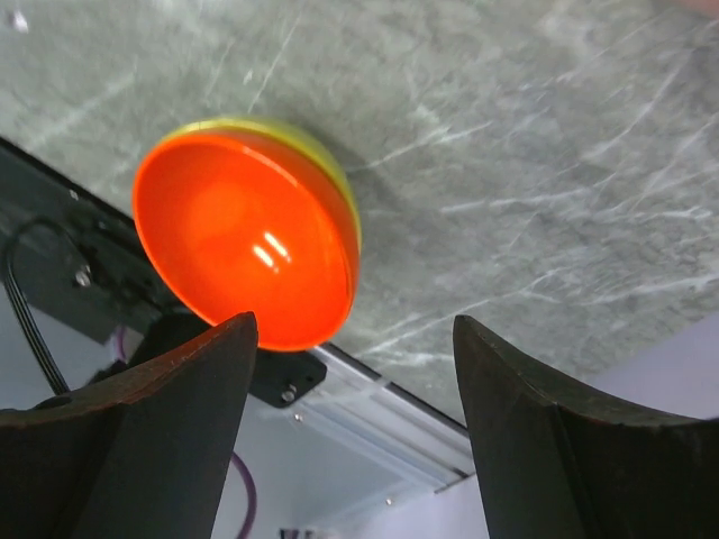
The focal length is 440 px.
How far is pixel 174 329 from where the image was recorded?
289 mm

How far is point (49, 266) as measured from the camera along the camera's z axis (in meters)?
0.314

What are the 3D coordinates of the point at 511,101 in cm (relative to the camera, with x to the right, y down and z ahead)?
(7.3, -8.5, 22.5)

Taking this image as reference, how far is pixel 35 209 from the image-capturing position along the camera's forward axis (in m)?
0.288

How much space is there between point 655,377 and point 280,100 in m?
0.328

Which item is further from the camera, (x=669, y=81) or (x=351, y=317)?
(x=351, y=317)

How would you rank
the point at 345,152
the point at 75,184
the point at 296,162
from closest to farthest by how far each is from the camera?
the point at 296,162, the point at 345,152, the point at 75,184

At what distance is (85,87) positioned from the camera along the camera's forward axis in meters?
0.239

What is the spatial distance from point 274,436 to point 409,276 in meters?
0.233

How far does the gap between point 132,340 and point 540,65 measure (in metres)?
0.351

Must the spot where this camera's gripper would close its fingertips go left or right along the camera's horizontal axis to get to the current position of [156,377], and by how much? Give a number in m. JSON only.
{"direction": "left", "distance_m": 0.037}

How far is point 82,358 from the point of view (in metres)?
0.378

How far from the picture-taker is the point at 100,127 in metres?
0.252

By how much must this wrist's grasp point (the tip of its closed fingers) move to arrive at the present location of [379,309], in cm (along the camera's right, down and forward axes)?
(1.3, 1.2, 16.9)

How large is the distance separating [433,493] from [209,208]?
0.386 metres

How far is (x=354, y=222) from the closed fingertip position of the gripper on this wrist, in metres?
0.063

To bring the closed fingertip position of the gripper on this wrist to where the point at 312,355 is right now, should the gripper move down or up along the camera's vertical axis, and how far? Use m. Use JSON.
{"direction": "down", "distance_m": 0.051}

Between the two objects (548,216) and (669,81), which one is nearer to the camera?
(669,81)

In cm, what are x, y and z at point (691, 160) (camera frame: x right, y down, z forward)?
(17.4, -5.8, 23.5)

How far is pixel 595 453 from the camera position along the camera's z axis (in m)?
0.054

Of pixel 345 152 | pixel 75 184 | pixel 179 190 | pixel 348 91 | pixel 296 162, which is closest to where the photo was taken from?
pixel 296 162

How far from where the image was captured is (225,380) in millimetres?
116

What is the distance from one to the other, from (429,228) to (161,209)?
0.151 meters

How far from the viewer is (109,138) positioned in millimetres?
256

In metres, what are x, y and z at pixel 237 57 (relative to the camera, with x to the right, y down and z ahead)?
(-0.066, -0.107, 0.223)

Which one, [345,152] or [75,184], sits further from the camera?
[75,184]

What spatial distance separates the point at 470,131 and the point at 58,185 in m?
0.254
